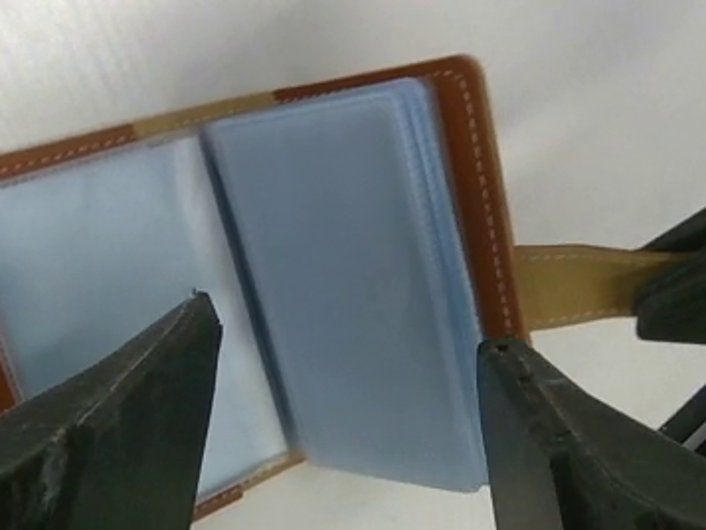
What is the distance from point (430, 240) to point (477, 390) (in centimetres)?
3.7

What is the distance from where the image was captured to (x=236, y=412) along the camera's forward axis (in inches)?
7.78

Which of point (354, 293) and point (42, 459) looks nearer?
point (42, 459)

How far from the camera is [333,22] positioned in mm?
215

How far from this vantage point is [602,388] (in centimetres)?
28.5

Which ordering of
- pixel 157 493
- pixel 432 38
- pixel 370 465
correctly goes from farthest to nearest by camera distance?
pixel 432 38, pixel 370 465, pixel 157 493

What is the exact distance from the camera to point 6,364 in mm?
174

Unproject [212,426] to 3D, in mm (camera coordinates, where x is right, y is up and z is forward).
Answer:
(-35, -40, 193)

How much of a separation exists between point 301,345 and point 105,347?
0.156ft

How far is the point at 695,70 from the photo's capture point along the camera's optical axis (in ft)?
0.945

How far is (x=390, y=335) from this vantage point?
17.8cm

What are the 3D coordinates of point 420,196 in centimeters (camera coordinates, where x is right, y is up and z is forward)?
(1.4, 1.4, 16.1)

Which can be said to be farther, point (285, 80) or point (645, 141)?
point (645, 141)

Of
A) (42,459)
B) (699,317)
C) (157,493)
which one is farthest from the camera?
(699,317)

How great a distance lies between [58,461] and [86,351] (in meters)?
0.096

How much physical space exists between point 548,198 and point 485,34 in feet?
0.194

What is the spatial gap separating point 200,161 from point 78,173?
0.029 m

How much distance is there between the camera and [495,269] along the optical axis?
165mm

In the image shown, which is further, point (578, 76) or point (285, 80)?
point (578, 76)

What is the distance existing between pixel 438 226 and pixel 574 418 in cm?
7.2

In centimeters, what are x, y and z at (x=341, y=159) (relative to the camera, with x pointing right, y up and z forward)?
(-0.3, 2.3, 16.9)

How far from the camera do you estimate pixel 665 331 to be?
157 mm

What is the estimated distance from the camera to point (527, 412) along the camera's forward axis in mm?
106
